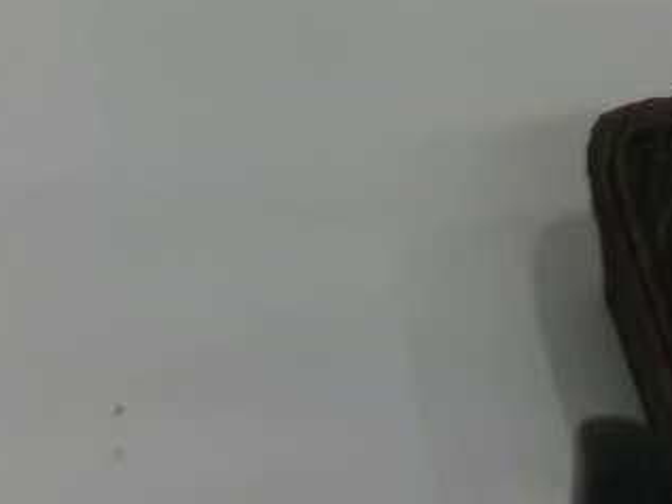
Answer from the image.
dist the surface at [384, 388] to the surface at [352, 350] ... 2.5 cm.
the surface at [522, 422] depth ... 59.2 cm.
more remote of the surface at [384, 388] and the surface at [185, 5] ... The surface at [185, 5].
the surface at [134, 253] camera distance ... 63.7 cm.
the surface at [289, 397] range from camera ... 59.9 cm.
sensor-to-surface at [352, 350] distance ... 61.1 cm.
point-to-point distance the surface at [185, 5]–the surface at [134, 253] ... 15.9 cm.
